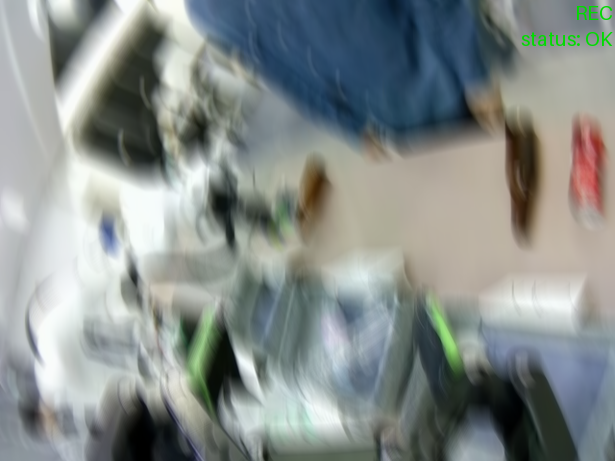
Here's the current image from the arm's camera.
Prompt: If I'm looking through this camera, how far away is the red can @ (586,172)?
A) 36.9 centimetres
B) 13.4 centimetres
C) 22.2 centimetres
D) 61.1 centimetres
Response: A

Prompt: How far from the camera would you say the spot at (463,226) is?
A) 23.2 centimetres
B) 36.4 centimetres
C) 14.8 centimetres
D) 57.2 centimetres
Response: D

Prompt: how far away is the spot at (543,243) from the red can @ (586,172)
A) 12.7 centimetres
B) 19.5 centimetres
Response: A

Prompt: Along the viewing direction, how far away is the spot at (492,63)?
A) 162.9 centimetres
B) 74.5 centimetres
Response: A

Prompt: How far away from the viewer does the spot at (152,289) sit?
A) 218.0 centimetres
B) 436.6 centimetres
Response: A

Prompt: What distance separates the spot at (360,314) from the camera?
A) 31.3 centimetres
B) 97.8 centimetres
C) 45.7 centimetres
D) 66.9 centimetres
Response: D

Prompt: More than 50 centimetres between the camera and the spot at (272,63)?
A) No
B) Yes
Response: B

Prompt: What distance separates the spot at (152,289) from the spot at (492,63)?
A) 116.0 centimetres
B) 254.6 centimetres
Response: B

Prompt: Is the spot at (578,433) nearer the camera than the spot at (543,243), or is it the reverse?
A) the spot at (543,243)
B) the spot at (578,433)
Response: B

